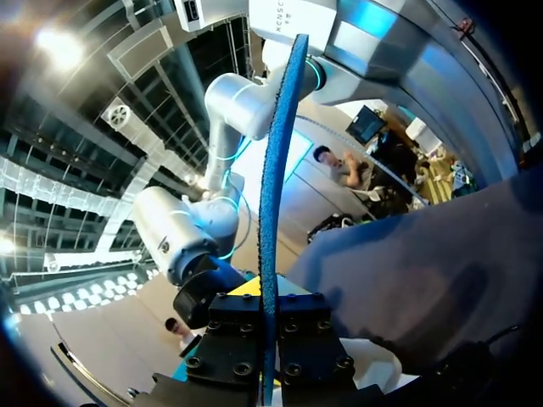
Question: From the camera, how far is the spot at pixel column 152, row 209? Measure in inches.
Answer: Roughly 9.7 inches from the viewpoint.

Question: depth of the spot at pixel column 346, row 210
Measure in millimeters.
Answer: About 2075 millimeters.

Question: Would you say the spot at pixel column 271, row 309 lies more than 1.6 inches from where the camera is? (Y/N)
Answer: Y

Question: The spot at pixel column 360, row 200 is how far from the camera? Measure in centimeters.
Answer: 190.0 centimeters.

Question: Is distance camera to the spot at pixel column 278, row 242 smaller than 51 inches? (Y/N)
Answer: N

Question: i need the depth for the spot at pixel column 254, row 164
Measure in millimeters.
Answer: The depth is 1920 millimeters.

